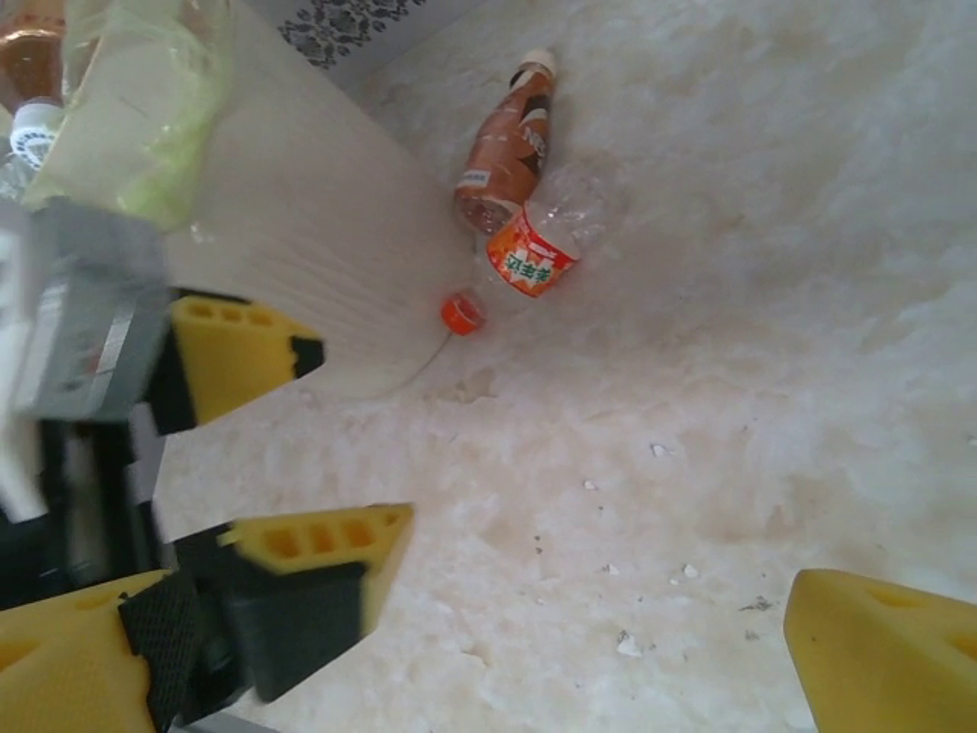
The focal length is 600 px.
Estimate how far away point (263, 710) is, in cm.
51.7
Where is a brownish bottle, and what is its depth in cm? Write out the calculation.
Pixel: (507, 159)
Endpoints: (481, 128), (545, 153)
Size in the image = sqrt((545 - 481)**2 + (153 - 128)**2) = 69 px
Actual size ~ 5.4 cm
Distance from the camera = focal length * actual size / size in the image = 600 * 5.4 / 69 = 47.0 cm
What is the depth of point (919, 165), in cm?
32.5
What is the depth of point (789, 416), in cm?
32.9
